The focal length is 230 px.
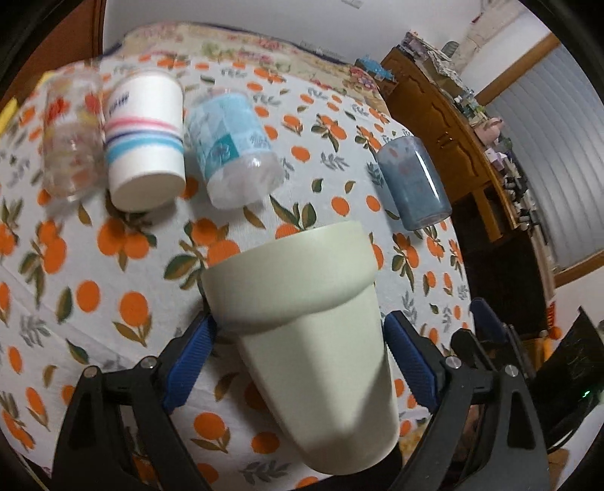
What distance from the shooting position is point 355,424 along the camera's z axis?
0.08 meters

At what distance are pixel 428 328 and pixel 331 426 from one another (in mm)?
194

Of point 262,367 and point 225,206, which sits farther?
point 225,206

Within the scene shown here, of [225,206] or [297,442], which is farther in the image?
[225,206]

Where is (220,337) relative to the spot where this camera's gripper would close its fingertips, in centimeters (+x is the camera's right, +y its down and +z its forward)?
(-5.1, 2.1, 0.6)

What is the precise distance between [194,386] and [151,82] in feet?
0.66

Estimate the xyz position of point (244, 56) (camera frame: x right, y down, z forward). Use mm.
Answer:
(-231, -800, 685)

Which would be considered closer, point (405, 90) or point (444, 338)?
point (444, 338)

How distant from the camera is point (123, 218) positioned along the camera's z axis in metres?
0.13

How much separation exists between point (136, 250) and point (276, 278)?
0.11m

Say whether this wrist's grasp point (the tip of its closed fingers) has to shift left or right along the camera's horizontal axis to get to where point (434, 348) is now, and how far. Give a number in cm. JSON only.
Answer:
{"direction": "right", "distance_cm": 5.5}

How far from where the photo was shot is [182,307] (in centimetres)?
13.1

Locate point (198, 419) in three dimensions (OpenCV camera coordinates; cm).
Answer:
(-6.5, 10.8, 10.9)

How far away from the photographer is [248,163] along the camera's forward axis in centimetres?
12.8

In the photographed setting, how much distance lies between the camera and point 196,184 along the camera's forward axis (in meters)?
0.16

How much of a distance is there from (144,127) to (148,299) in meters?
0.11

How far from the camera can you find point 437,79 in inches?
43.31

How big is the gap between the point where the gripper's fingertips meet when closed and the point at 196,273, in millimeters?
73

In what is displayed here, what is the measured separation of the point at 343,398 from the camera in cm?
8.4

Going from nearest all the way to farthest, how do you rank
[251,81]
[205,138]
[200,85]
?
[205,138] → [200,85] → [251,81]

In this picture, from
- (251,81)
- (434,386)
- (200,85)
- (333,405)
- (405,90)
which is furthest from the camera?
(405,90)

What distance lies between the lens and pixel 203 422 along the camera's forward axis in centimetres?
10.9

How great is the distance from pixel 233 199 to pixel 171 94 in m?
0.09

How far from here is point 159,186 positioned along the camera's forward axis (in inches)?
4.57

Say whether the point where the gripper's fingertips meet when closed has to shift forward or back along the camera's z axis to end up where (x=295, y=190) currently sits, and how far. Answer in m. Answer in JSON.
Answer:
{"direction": "forward", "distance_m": 0.072}

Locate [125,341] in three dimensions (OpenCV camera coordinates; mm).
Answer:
(-110, 56, 106)

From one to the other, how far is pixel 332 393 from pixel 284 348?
2.9 cm
